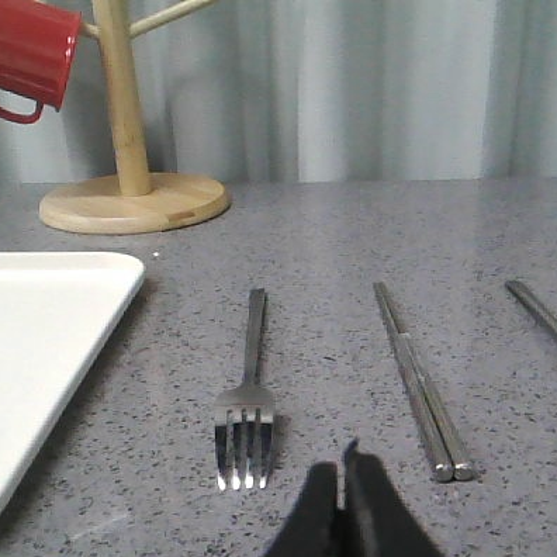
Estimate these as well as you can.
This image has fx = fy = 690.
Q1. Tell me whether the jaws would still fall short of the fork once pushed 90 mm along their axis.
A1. Yes

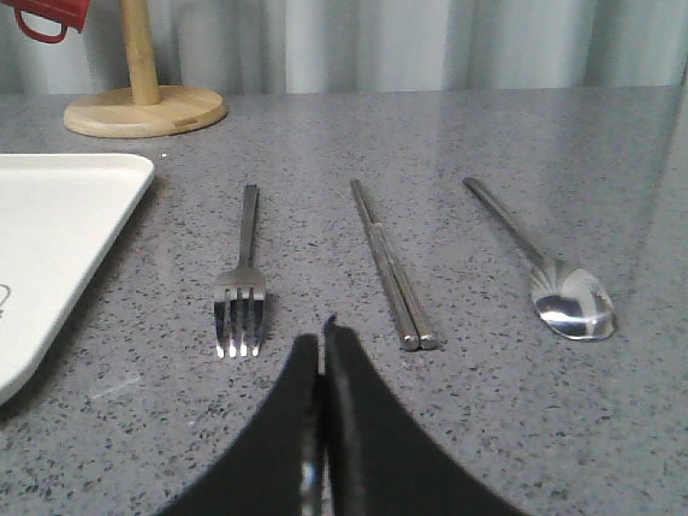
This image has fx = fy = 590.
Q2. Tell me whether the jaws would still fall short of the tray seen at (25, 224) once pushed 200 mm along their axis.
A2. Yes

